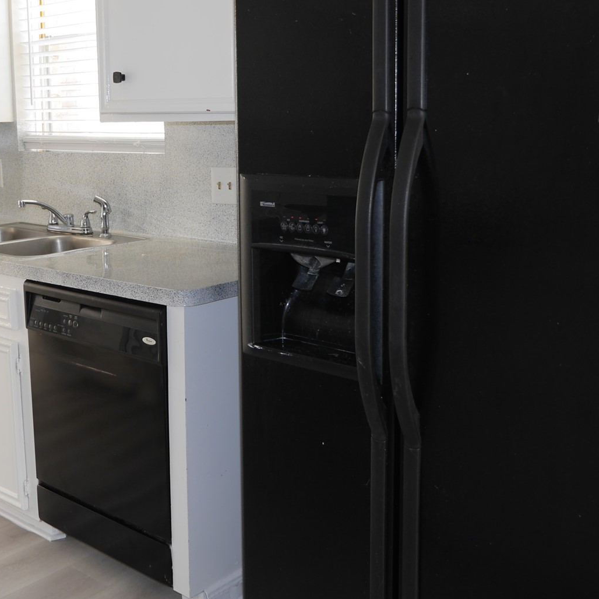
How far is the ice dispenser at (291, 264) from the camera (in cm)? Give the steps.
Edge pixels: (298, 176), (298, 364)
Real size ≈ 38.8 cm
Size in the image = 364 - 176 = 188 px
Focal length ≈ 830 px
Depth = focal length × real size / size in the image = 830 × 38.8 / 188 = 171.3 cm
